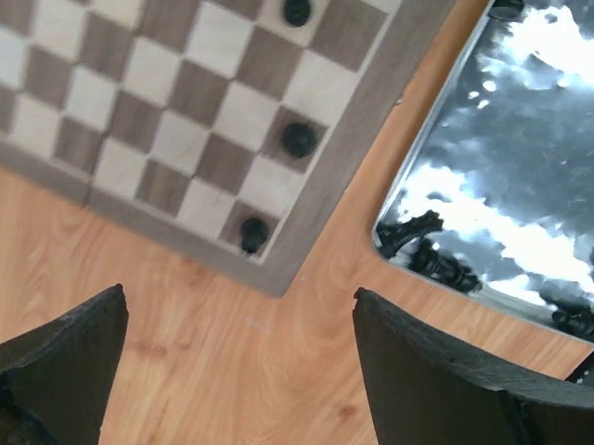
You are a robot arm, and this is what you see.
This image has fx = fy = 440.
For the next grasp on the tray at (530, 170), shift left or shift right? right
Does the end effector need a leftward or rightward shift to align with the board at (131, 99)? left
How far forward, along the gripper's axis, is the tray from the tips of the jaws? 11.3 centimetres
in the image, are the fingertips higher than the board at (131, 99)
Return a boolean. false
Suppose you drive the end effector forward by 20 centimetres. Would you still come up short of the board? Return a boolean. false
